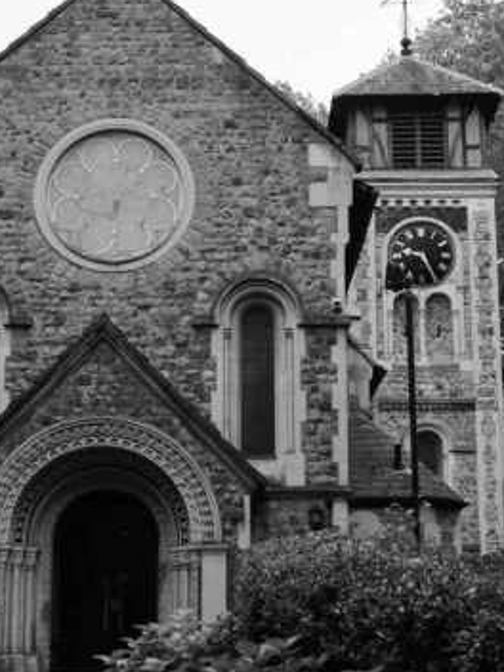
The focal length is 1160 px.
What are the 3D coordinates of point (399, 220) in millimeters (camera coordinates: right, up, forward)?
(4363, 3406, 34465)

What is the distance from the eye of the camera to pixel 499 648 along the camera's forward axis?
5422 mm

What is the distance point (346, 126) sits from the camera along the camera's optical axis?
35368mm

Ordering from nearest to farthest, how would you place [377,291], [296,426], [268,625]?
1. [268,625]
2. [296,426]
3. [377,291]

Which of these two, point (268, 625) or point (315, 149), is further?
point (315, 149)

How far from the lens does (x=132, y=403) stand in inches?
669

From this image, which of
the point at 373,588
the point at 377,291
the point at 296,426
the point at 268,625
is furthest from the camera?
the point at 377,291

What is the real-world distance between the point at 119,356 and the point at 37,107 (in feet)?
15.7

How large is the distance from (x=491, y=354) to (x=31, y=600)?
1945 centimetres

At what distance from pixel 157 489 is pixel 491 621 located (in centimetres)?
1230

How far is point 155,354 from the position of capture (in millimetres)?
18199

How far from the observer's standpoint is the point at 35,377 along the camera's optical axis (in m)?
18.0

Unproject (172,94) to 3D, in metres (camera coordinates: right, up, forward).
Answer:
(-1.31, 3.99, 19.26)

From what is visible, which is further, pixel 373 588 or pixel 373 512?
pixel 373 512

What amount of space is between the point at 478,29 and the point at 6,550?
28181 millimetres

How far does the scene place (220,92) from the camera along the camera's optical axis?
1928 cm

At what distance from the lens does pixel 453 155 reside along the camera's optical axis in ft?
113

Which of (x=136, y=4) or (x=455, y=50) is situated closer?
(x=136, y=4)

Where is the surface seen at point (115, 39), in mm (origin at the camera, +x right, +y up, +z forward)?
(-2279, 4952, 19425)

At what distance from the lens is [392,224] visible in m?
34.5

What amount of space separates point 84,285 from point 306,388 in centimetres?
388

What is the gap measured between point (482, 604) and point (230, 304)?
502 inches

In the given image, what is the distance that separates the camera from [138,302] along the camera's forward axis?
18382mm
